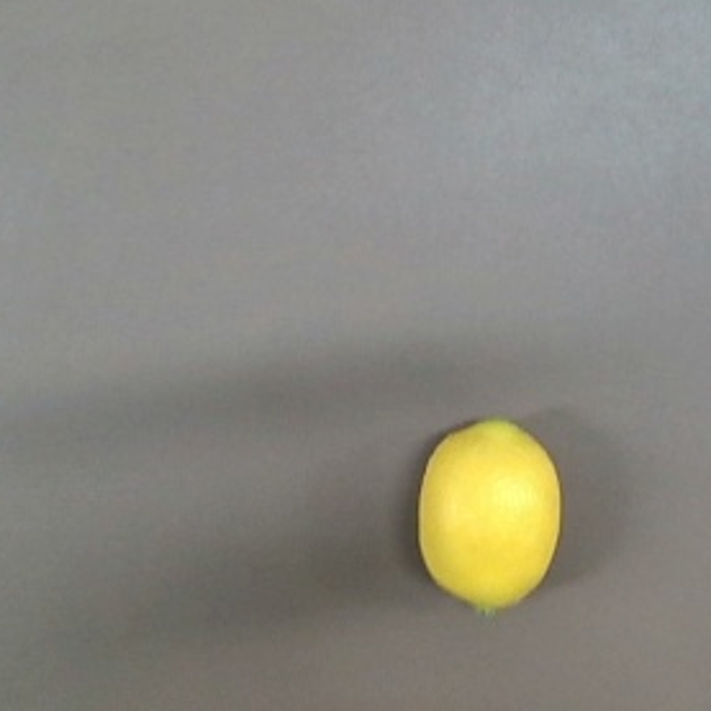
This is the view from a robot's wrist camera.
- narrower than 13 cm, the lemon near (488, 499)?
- Yes.
